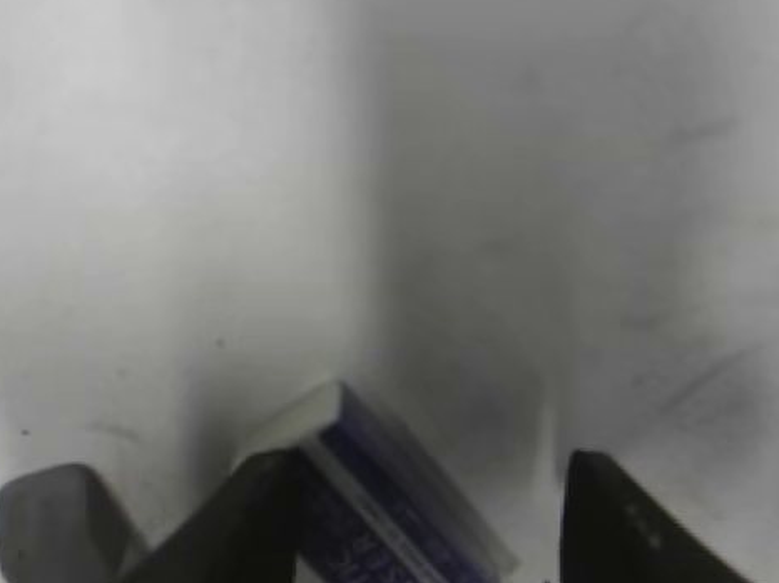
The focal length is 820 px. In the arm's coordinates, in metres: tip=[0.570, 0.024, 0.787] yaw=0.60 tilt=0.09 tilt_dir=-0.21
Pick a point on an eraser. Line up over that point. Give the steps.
Eraser: pixel (398, 548)
Spot straight below the gripper: (422, 508)
Offset right in the image: about -0.004 m
Offset up in the image: about -0.007 m
Image right, in the arm's axes = (cos(yaw), sin(yaw)) = (cos(0.60), sin(0.60)) = (0.825, 0.565)
Image up, in the arm's axes = (-sin(yaw), cos(yaw)) = (-0.565, 0.825)
Move = offset right * image right + offset up * image up = -0.004 * (0.825, 0.565) + (-0.007) * (-0.565, 0.825) = (0.001, -0.008) m
Target = tip + move = (0.570, 0.024) + (0.001, -0.008) = (0.571, 0.016) m
Length of the move = sqrt(0.001^2 + (-0.008)^2) = 0.008 m
Already lined up (within 0.02 m)? 0.008 < 0.02, so yes
